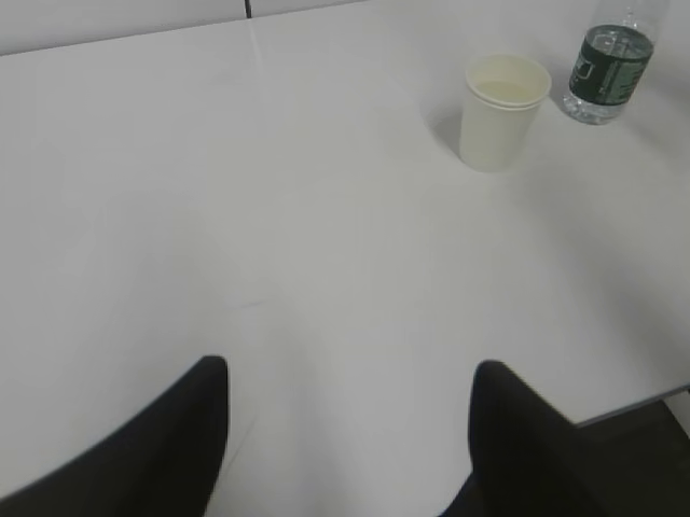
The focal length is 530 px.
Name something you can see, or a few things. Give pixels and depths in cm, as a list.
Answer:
- cup [501, 111]: 43.3 cm

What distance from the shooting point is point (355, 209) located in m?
0.457

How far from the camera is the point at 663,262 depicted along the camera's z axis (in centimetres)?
42.2

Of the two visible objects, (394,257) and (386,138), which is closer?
(394,257)

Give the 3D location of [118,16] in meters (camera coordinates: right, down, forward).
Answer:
(-0.267, -0.265, 0.631)

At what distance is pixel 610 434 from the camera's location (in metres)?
0.336

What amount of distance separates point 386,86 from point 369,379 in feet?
1.099

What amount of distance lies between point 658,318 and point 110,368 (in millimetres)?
389

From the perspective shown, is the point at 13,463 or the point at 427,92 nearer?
the point at 13,463

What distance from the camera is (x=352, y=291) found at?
1.321 feet

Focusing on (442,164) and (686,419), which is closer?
(686,419)

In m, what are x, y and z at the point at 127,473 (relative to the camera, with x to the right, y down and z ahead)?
(-0.029, 0.031, 0.071)

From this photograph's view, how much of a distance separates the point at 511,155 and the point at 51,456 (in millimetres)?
419

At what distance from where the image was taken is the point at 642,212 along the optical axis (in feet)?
1.496

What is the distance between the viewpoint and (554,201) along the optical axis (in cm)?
46.3

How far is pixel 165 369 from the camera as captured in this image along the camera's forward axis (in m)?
0.362

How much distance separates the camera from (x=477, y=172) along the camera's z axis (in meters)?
0.486

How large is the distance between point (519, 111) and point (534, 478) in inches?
15.43
